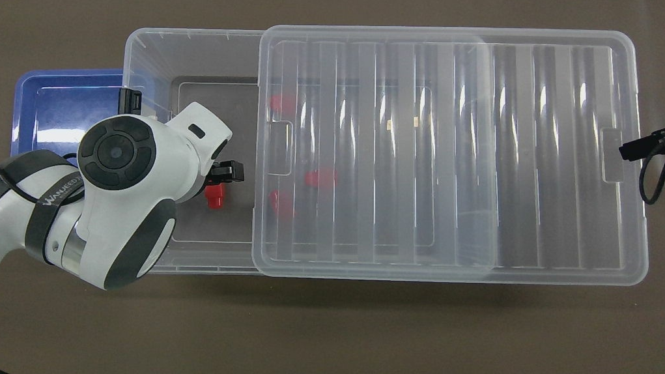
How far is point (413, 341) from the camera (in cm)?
81.7
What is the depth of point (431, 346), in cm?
81.7
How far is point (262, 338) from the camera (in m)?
0.818
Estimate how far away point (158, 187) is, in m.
0.433
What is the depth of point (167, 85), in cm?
87.4
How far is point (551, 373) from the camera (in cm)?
81.3
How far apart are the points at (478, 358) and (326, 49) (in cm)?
61.7
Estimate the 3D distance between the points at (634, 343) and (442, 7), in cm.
72.5
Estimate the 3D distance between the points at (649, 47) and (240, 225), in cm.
87.6
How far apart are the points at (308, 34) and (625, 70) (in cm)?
48.9
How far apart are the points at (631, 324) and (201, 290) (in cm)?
79.4
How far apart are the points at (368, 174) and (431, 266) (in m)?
0.164
